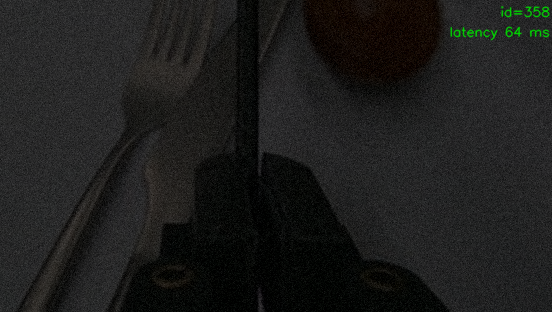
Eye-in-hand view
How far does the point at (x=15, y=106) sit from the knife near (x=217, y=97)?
about 0.071 meters

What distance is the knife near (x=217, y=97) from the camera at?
about 0.165 meters

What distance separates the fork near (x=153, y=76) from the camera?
about 0.170 meters

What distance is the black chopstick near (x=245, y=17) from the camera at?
about 0.104 meters

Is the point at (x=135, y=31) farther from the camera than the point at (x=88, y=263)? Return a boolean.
true

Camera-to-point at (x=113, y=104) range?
about 0.165 meters

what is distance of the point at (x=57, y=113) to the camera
about 0.164 meters

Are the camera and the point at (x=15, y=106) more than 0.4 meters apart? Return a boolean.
false

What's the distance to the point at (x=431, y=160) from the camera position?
about 0.153 meters

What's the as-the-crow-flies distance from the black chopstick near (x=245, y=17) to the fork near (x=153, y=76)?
about 0.075 meters

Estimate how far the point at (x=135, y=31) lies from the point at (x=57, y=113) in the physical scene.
about 0.041 meters

